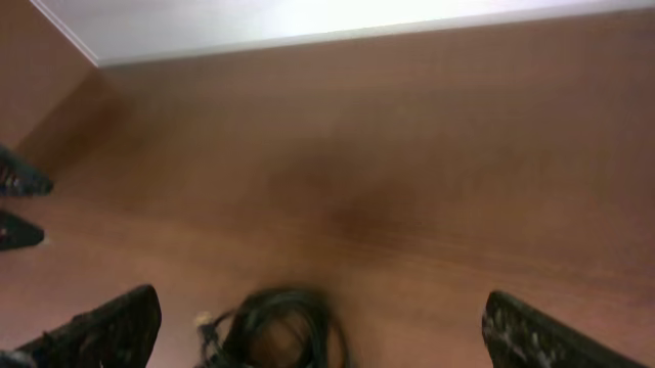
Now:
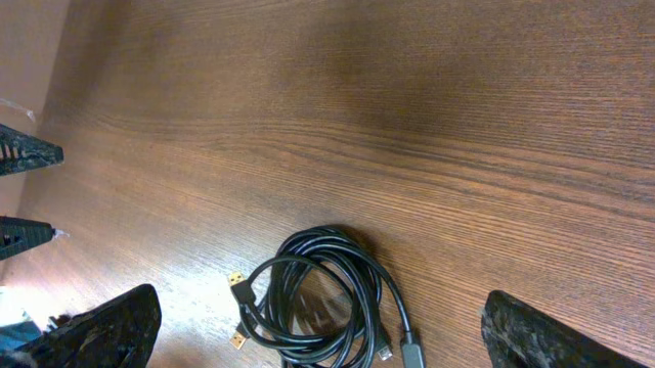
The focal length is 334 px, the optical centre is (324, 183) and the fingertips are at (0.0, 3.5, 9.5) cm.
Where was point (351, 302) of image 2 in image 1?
[304, 347]
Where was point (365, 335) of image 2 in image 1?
[315, 365]
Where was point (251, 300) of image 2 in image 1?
[215, 339]
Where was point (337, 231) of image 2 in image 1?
[296, 290]
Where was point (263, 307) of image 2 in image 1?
[223, 346]
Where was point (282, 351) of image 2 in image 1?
out of view
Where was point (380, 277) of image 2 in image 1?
[331, 327]
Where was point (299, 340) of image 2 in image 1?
out of view
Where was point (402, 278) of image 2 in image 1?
[347, 328]
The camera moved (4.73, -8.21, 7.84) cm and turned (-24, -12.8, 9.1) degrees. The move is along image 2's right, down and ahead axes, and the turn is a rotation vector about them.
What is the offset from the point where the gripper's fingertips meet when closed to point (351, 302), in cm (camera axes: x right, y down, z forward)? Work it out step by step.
In image 1: (304, 347)
Lens distortion: small
Corrected for the turn = (304, 347) rotated by (24, 12.8, -9.1) degrees = (392, 192)
Disparity in y = 192 - 302 = -110 px
Pixels from centre = 192 - 183 = 9 px
Depth = (focal length * move down - pixels from centre * move ahead) / disparity = (334 * (-8.21) - 9 * 7.84) / (-110) = (-2742.14 - 70.56) / (-110) = -2812.7 / (-110) = 25.6 cm
Right of the camera = (x - centre x) * depth / focal length = (351 - 324) * 25.6 / 334 = 2.1 cm
Down from the camera = (y - centre y) * depth / focal length = (302 - 183) * 25.6 / 334 = 9.1 cm
From the fingertips = (right, down, depth) - fingertips = (2.1, 9.1, 25.6) - (0.0, 3.5, 9.5) = (2.1, 5.6, 16.1) cm
Would closing now pinch that exact spot? no
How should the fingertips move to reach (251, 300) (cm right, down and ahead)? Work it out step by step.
In image 1: (215, 339)
Lens distortion: small
Corrected for the turn = (215, 339) rotated by (24, 12.8, -9.1) degrees = (312, 194)
Disparity in y = 194 - 300 = -106 px
Pixels from centre = 194 - 183 = 11 px
Depth = (focal length * move down - pixels from centre * move ahead) / disparity = (334 * (-8.21) - 11 * 7.84) / (-106) = (-2742.14 - 86.24) / (-106) = -2828.38 / (-106) = 26.7 cm
Right of the camera = (x - centre x) * depth / focal length = (251 - 324) * 26.7 / 334 = -5.8 cm
Down from the camera = (y - centre y) * depth / focal length = (300 - 183) * 26.7 / 334 = 9.4 cm
From the fingertips = (right, down, depth) - fingertips = (-5.8, 9.4, 26.7) - (0.0, 3.5, 9.5) = (-5.8, 5.9, 17.2) cm
Would closing now pinch that exact spot? no
